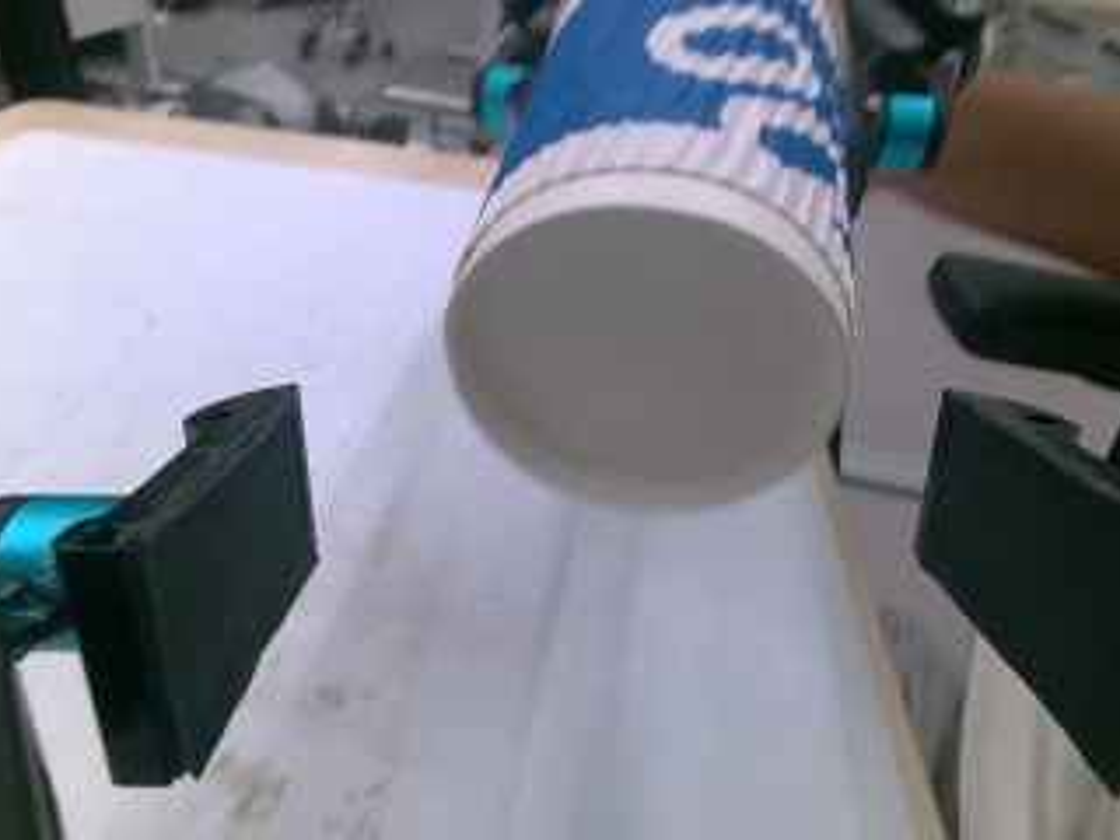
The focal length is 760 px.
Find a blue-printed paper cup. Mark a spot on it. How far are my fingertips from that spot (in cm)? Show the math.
Where the fingertips would meet: at (611, 469), depth: about 11.4 cm
Blue-printed paper cup: at (652, 316), depth: about 9.6 cm
Ahead = object depth - fingertip depth = 9.6 - 11.4 = -1.8 cm
Right of the fingertips: about 0.4 cm
Down from the fingertips: about -2.0 cm
Total distance = sqrt(ahead^2 + right^2 + down^2) = sqrt((-1.8)^2 + 0.4^2 + (-2.0)^2) = 2.7 cm
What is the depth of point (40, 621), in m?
0.069
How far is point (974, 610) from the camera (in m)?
0.093
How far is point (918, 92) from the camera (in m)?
0.162
